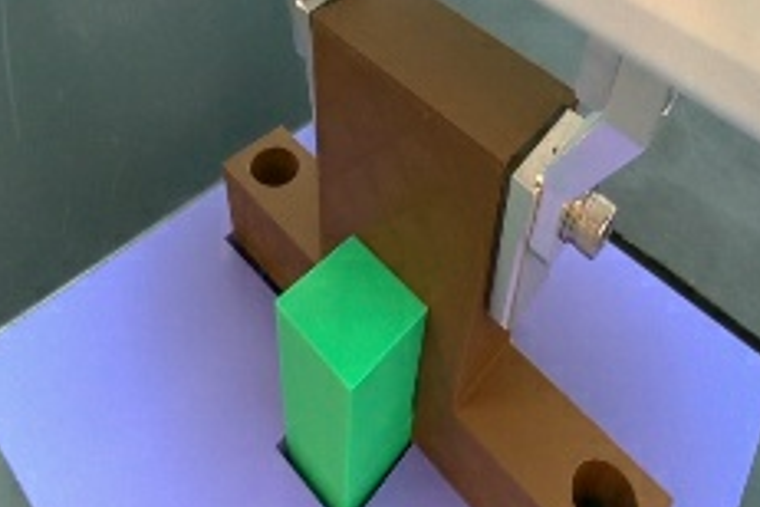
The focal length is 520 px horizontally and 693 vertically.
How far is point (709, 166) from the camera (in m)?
0.306
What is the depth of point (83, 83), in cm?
25.2
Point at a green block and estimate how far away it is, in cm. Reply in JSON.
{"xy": [350, 330], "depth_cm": 13.5}
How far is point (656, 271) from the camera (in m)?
0.323
